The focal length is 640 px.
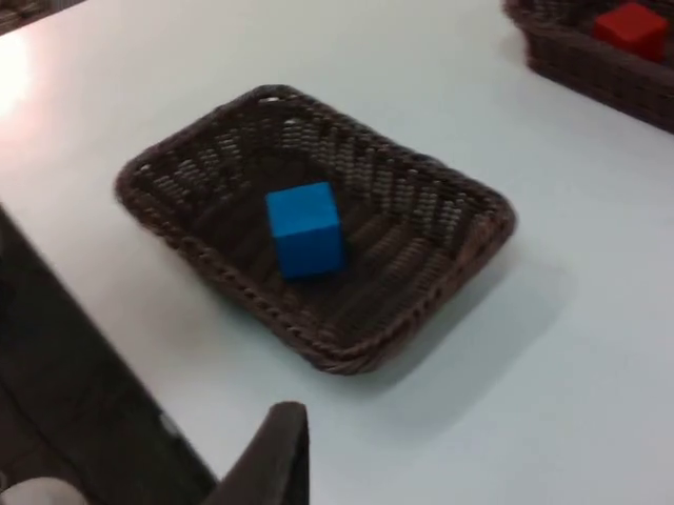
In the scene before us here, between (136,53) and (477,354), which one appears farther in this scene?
(136,53)

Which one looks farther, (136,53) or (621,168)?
(136,53)

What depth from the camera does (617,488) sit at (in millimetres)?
389

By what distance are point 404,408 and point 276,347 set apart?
0.350 feet

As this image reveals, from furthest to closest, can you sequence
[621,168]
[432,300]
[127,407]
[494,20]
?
[127,407], [494,20], [621,168], [432,300]

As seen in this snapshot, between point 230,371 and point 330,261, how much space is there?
0.371 ft

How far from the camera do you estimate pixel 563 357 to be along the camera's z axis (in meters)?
0.453

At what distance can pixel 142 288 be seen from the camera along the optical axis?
527 mm

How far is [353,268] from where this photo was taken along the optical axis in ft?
1.677

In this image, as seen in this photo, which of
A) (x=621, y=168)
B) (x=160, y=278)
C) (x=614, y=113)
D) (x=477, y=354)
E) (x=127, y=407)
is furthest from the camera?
(x=127, y=407)

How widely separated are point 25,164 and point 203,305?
28.5 cm

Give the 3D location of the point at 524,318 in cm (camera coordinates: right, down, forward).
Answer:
(14.1, 3.6, 47.9)

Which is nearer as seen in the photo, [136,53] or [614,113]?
[614,113]

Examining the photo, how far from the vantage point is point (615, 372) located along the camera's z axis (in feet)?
1.450

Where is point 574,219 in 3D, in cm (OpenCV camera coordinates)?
(20.0, -4.3, 54.2)

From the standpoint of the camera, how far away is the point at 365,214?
550 millimetres

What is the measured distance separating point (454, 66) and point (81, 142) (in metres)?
0.406

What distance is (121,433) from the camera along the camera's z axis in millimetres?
1281

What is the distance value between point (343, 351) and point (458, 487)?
4.27 inches

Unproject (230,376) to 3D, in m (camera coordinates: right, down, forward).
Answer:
(-0.076, 0.077, 0.464)

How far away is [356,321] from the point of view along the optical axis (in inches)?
18.76

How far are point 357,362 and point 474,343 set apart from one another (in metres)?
0.109

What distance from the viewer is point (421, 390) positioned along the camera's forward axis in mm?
443
